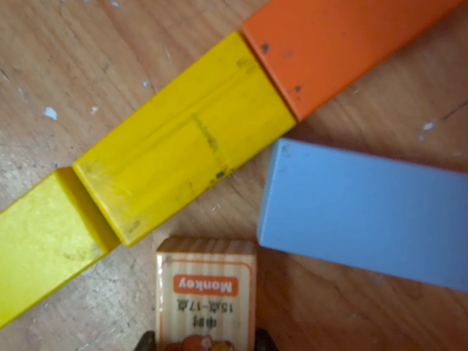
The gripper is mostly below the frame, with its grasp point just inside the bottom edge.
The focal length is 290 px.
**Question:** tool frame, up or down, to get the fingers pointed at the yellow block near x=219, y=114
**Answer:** It's up in the gripper's frame.

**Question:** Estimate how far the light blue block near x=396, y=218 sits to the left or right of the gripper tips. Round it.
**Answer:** That's 2 inches right.

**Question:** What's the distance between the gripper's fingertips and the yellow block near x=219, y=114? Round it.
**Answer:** Something like 3 inches.

